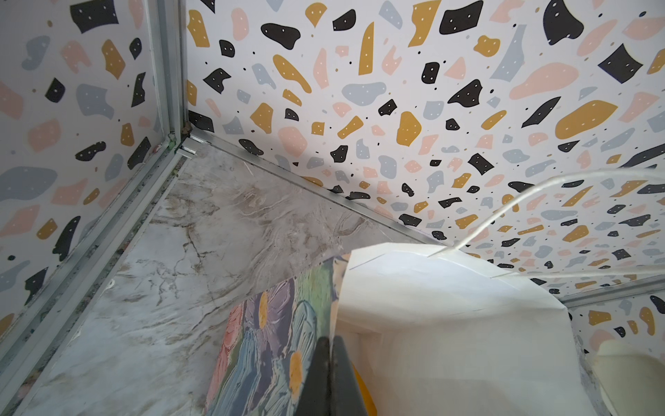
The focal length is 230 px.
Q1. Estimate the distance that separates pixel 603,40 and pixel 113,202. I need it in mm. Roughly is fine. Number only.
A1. 685

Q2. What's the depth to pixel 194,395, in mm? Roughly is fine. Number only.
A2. 264

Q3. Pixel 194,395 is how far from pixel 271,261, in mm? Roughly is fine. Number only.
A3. 177

